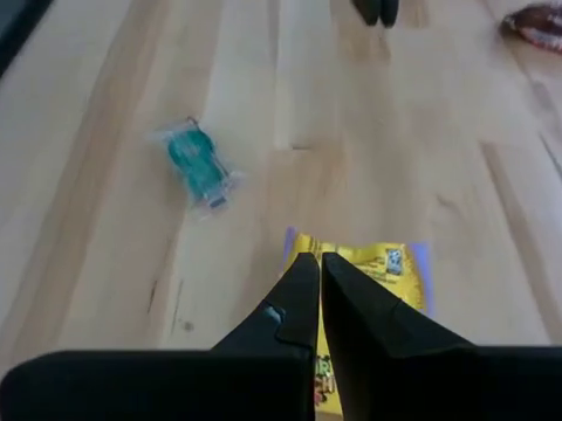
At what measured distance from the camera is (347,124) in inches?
9.66

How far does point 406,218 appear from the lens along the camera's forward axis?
0.21m

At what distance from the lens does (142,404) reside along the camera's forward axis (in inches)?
1.39

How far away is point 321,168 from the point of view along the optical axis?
0.23m

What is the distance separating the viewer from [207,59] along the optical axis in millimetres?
280

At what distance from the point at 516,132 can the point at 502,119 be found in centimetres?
1.3

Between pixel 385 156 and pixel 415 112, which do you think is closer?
pixel 385 156

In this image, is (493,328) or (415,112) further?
(415,112)

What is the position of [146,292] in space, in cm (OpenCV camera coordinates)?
(-6.3, 3.9, 18.1)

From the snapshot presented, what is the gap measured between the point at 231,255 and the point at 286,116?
105 millimetres

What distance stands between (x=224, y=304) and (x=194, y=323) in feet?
0.05

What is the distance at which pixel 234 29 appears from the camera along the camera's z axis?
0.30 metres

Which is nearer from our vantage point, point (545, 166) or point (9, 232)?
point (9, 232)

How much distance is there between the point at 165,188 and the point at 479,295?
0.17 metres

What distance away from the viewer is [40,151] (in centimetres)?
22.7

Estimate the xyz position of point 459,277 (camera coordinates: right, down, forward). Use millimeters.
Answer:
(89, 34, 188)

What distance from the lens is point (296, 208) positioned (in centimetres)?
20.8
